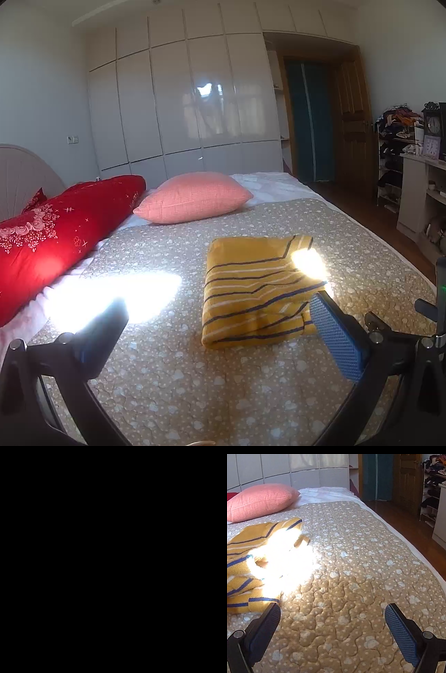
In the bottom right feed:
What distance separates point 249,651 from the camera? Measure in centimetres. 5.6 cm
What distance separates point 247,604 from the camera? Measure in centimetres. 17.0 cm
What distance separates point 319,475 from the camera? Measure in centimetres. 180.6 cm
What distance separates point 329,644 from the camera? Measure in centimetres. 15.1 cm
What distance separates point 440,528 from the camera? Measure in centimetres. 126.1 cm
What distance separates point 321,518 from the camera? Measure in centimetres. 48.6 cm
